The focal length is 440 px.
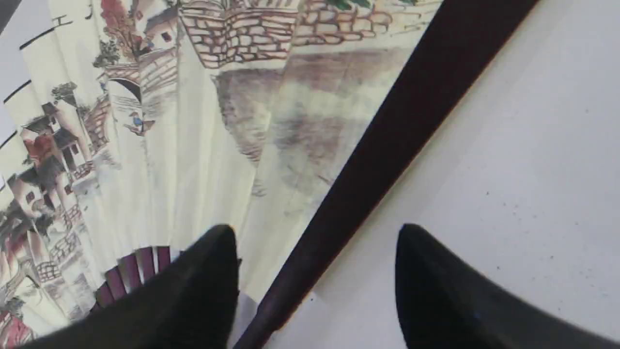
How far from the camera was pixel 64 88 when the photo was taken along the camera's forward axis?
30.5 centimetres

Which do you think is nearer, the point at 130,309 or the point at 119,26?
the point at 130,309

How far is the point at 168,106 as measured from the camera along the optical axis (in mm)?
226

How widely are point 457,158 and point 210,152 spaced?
113 millimetres

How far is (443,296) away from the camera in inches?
3.22

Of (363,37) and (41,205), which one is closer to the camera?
(363,37)

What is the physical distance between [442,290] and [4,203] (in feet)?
1.39

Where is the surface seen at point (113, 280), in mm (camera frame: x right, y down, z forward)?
(-119, 77, 261)

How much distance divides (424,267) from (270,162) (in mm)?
100

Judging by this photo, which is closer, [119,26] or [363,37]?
[363,37]

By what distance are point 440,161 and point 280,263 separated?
80 millimetres

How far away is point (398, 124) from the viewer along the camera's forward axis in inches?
6.03

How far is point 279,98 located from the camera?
0.594ft

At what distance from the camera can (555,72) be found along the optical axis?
0.423ft

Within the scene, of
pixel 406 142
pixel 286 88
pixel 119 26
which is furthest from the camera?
pixel 119 26

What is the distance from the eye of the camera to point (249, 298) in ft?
0.61

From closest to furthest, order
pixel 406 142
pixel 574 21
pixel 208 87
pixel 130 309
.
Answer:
pixel 130 309, pixel 574 21, pixel 406 142, pixel 208 87

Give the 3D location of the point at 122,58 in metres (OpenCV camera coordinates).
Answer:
(-0.110, -0.053, 0.253)

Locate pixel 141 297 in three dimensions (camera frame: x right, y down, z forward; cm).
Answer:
(-3.0, 2.6, 7.7)

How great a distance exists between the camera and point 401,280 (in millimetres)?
111

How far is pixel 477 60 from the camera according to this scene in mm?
139

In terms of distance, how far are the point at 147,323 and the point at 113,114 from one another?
22.1 cm

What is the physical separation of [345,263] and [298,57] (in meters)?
0.08
